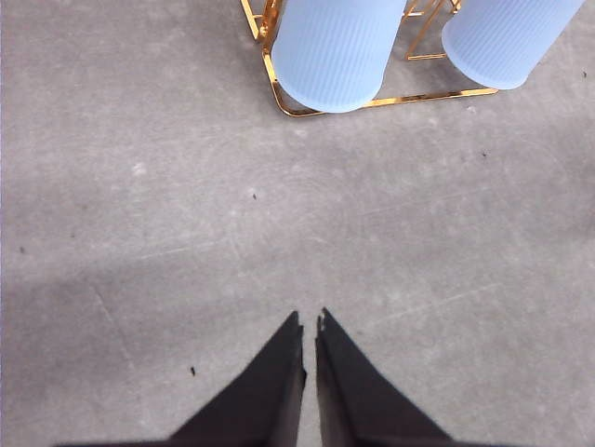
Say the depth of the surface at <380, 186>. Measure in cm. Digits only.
34.4
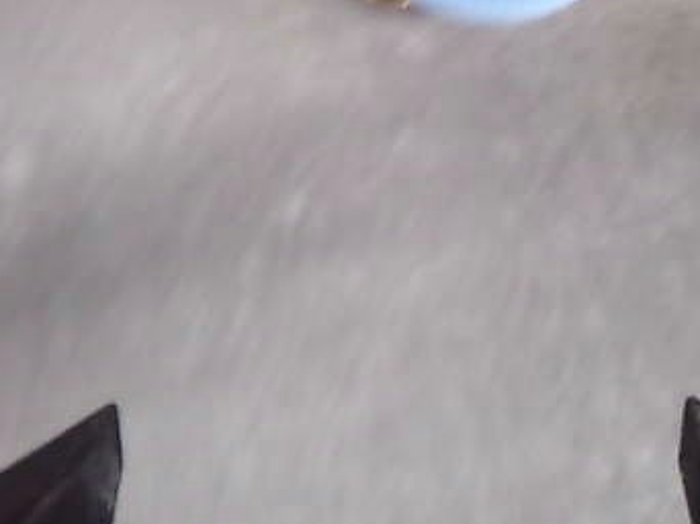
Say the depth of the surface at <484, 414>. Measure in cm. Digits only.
28.2
